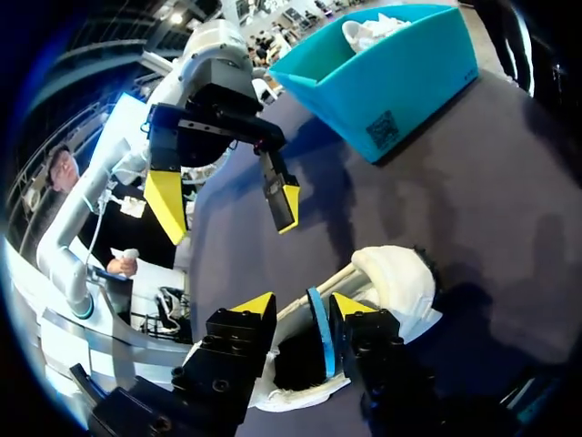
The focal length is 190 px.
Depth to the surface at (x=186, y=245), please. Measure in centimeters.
Roughly 81.5 centimeters.
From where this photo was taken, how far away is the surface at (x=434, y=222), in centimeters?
Its depth is about 17.4 centimeters.
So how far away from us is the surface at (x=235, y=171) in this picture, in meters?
Roughly 0.584 meters.
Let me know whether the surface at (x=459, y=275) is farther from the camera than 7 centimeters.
Yes
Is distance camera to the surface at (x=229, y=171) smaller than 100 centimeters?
Yes
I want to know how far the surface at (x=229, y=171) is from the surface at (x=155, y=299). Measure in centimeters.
My estimate is 218.2 centimeters.
